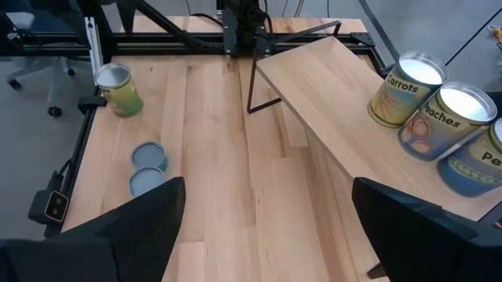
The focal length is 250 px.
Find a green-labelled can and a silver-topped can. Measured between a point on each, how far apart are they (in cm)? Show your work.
Green-labelled can: pixel (114, 79), depth ~ 50.0 cm
Silver-topped can: pixel (469, 169), depth ~ 32.7 cm
Offset across the image ~ 57.8 cm
Depth offset = 50.0 - 32.7 = 17.3 cm
Distance = sqrt(offset across the image**2 + depth offset**2) = sqrt(57.8**2 + 17.3**2) = 60.3 cm
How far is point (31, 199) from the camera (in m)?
1.26
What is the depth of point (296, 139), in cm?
56.8
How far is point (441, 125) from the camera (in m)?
0.33
